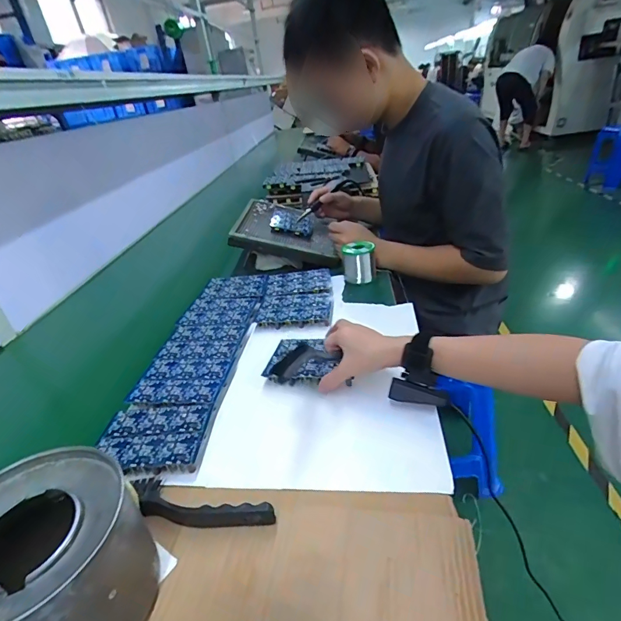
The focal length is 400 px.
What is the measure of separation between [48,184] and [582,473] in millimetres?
2196

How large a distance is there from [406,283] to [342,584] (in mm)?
674

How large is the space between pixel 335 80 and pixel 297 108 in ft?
0.71

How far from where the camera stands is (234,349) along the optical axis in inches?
24.81

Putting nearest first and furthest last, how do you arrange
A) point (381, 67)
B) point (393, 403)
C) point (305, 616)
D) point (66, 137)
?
point (305, 616)
point (393, 403)
point (381, 67)
point (66, 137)

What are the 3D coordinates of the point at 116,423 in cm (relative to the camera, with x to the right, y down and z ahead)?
(-25.2, 14.6, 51.2)

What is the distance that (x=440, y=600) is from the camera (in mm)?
313

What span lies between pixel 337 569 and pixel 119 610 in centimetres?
17.0

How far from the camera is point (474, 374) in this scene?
443mm

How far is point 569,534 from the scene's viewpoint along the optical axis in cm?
109.6

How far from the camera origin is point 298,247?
89.1cm

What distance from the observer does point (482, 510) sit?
113.5 cm

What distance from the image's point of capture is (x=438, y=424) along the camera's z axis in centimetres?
47.1

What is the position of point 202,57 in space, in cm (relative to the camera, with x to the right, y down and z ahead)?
(-65.3, -153.0, 238.8)

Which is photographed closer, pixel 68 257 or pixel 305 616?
pixel 305 616

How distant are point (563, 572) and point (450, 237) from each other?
36.17 inches

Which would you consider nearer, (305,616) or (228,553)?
(305,616)

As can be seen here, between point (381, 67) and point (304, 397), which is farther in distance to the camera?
point (381, 67)

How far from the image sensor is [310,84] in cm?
84.5

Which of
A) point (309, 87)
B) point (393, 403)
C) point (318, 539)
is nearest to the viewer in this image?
point (318, 539)

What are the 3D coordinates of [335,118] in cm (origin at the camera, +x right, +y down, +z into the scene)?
(5.9, -44.9, 92.5)

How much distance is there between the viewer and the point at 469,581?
0.32 m

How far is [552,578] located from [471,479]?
0.28 metres
